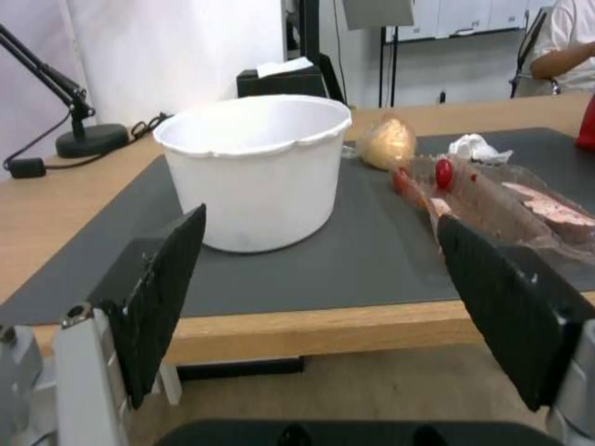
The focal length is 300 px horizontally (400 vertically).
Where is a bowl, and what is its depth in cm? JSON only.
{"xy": [257, 167], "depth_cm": 27.6}
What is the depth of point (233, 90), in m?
0.891
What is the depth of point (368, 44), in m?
2.740
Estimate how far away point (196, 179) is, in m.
0.289
